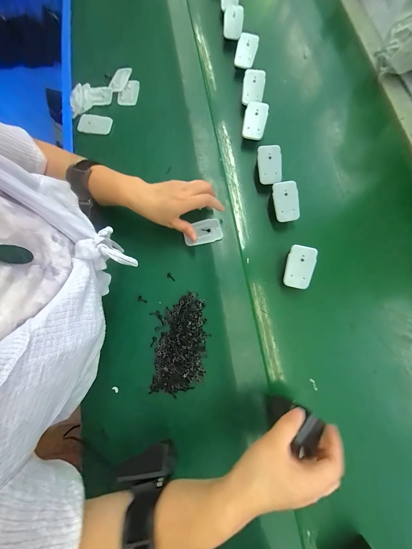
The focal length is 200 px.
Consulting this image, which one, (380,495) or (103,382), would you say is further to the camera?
(380,495)

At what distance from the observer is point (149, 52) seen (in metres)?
0.57

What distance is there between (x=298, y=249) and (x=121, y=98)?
1.593 feet

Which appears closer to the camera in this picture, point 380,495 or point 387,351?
point 387,351

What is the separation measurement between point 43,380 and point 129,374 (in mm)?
172

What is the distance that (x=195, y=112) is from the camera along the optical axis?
447 millimetres

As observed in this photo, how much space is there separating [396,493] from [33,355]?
6.802 ft

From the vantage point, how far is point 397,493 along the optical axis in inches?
46.96

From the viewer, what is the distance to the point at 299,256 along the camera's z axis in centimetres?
32.5

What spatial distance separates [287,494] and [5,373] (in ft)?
0.87

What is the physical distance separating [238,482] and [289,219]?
36.4 cm

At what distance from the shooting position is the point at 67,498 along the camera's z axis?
205 millimetres

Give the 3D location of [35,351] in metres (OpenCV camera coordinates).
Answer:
(-0.140, 0.063, 0.163)

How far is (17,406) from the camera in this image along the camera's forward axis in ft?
0.50

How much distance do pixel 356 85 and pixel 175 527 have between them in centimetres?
75.7

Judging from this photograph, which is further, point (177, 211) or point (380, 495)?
point (380, 495)

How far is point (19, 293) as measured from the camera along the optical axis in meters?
0.17

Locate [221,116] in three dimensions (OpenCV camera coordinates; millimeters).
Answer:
(43, -429, 540)

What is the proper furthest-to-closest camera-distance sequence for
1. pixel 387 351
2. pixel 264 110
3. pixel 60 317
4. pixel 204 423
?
pixel 264 110 → pixel 387 351 → pixel 204 423 → pixel 60 317

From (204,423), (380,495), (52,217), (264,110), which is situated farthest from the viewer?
(380,495)

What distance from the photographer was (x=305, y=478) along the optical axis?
0.20 metres

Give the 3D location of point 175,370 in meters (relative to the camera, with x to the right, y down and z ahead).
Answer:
(-0.048, 0.152, 0.316)

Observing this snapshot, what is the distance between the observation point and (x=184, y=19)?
461 mm
